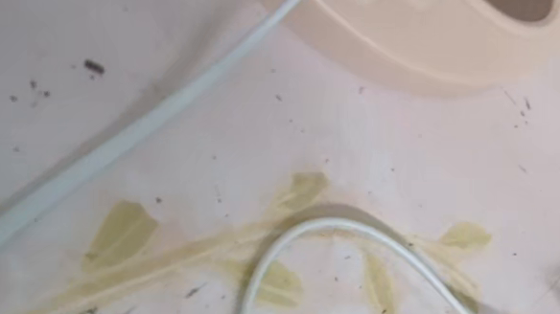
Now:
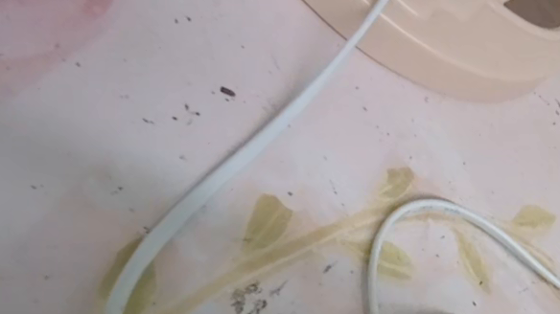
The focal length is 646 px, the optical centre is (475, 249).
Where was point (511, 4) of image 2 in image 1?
out of view
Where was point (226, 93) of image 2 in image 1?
[92, 69]
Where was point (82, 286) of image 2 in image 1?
out of view
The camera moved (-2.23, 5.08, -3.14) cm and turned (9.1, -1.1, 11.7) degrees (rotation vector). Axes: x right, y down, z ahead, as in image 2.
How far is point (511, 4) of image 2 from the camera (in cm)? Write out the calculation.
Match in image 1: out of view, so can't triangulate
Depth by eye: about 29.0 cm
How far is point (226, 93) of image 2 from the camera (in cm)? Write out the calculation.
Match in image 1: (92, 69)
Lens distortion: small, but non-square pixels can throw off triangulation
Depth by eye: about 20.7 cm
